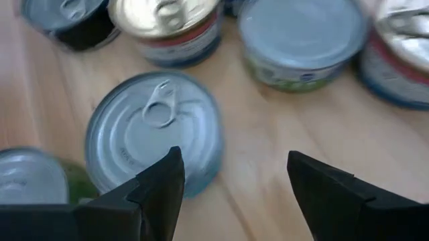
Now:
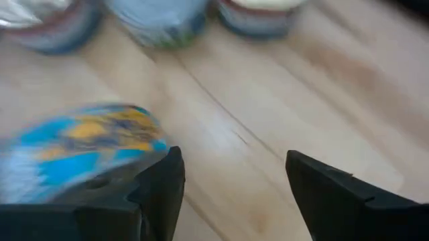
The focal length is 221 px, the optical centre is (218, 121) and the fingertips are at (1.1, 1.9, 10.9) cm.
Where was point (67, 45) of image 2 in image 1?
[179, 60]
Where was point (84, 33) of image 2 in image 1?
[200, 52]
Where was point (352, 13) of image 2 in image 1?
out of view
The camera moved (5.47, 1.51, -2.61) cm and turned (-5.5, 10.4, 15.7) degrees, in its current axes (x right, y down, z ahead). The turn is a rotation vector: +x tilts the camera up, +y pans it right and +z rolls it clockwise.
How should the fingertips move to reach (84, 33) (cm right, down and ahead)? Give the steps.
Same point in image 1: (200, 52)
Lens distortion: small
With the camera's turn undone = (200, 52) rotated by (5.5, -10.4, -15.7) degrees = (135, 39)
Parallax in x = 135 - 84 = 51 px
Pixels from centre = 135 - 218 = -83 px
Depth = (focal length * move right - pixels from centre * move ahead) / parallax = (221 * 5.47 - (-83) * (-2.61)) / 51 = (1208.87 - 216.63) / 51 = 992.24 / 51 = 19.5 cm
Right of the camera: about -12.0 cm
Down from the camera: about -7.9 cm
Offset = (right, down, depth) - fingertips = (-12.0, -7.9, 19.5) - (1.1, 1.9, 10.9) = (-13.1, -9.8, 8.6) cm
Between the fingers? no
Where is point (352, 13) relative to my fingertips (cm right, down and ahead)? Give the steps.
Same point in image 1: out of view, so can't triangulate
Estimated depth: about 19.6 cm
Right of the camera: about 12.1 cm
Down from the camera: about -9.8 cm
Offset = (right, down, depth) - fingertips = (12.1, -9.8, 19.6) - (1.1, 1.9, 10.9) = (11.0, -11.7, 8.7) cm
Between the fingers? no
